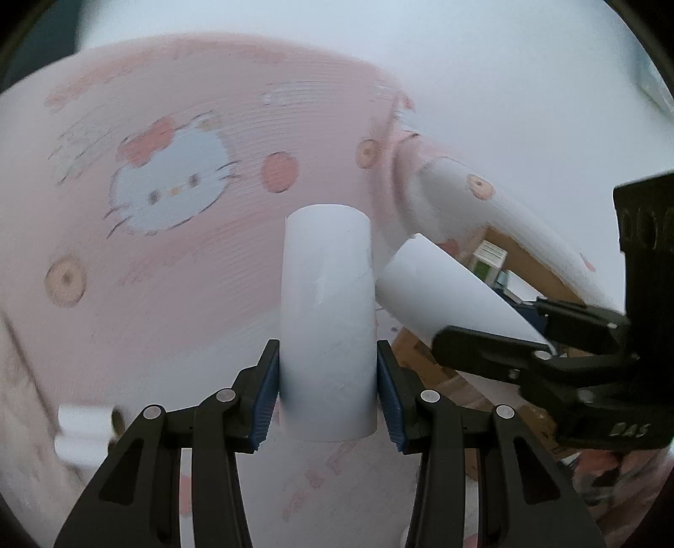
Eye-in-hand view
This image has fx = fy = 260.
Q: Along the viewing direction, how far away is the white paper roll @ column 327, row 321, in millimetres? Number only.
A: 100
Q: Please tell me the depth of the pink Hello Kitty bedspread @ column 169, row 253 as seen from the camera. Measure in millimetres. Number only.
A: 275
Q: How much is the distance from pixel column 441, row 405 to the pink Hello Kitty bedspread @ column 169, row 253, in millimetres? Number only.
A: 323
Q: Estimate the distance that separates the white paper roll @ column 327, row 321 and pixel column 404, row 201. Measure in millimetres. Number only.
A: 416
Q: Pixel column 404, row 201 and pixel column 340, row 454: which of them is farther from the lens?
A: pixel column 404, row 201
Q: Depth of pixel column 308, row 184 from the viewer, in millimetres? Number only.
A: 388
